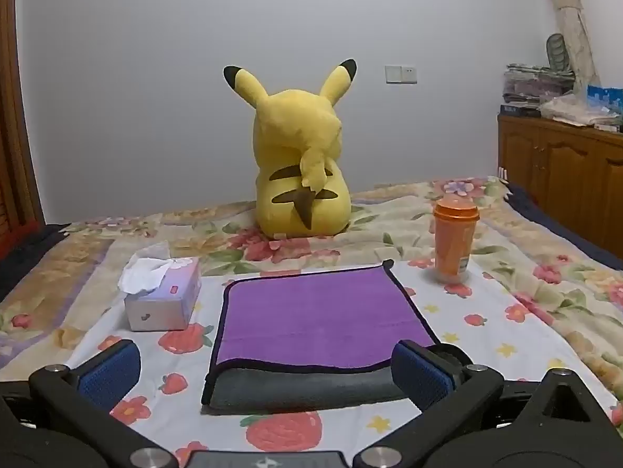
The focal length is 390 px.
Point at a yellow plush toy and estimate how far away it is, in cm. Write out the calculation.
Pixel: (301, 186)
Edge pixels: (291, 89), (299, 236)
Apparent size = √((299 - 291)² + (236 - 89)²) = 147 px
Real size ≈ 34.5 cm
Depth = focal length × real size / apparent size = 390 × 34.5 / 147 = 91.5 cm
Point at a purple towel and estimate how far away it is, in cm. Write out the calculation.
Pixel: (347, 319)
Edge pixels: (218, 336), (416, 311)
Apparent size = √((416 - 218)² + (336 - 311)²) = 200 px
Real size ≈ 28.5 cm
Depth = focal length × real size / apparent size = 390 × 28.5 / 200 = 55.6 cm
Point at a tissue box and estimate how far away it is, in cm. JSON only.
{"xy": [167, 307], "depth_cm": 53.3}
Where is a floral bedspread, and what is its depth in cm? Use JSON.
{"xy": [580, 298], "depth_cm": 52.0}
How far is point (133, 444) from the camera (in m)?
0.065
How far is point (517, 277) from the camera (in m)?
0.617
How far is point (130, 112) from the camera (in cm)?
170.4
